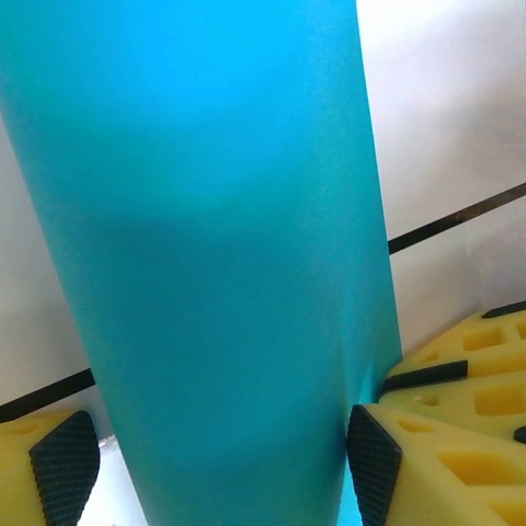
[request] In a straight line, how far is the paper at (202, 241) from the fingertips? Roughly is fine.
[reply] Approx. 0.04 metres.
